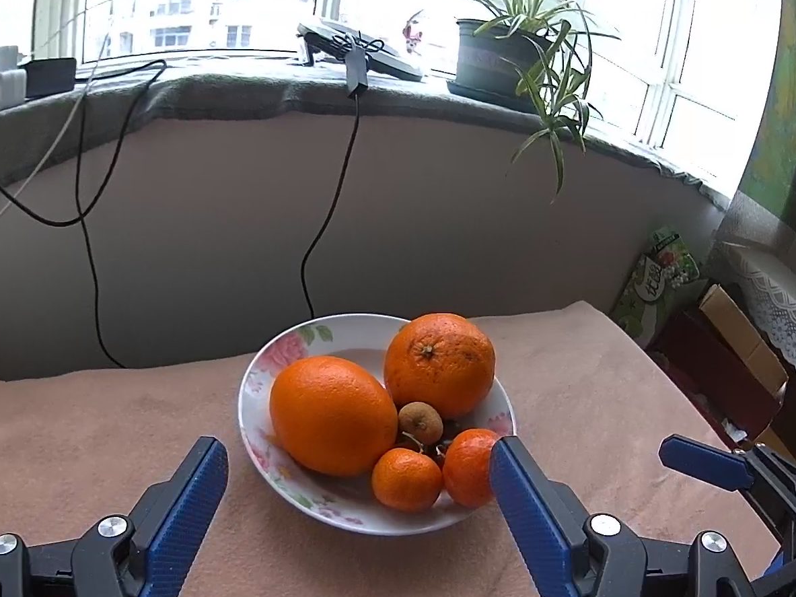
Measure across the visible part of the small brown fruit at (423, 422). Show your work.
True span ≈ 2.7 cm
Opposite edges: (401, 409), (441, 434)
Span in pixels = sqrt((441 - 401)^2 + (434 - 409)^2) = 47 px
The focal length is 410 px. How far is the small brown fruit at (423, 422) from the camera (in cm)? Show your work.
Distance = focal length * true span / span in pixels = 410 * 2.7 / 47 = 23.6 cm
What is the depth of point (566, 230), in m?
0.575
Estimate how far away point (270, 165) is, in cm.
36.5
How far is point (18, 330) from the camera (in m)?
0.350
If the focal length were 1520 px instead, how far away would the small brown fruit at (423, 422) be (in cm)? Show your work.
Distance = focal length * true span / span in pixels = 1520 * 2.7 / 47 = 87.3 cm
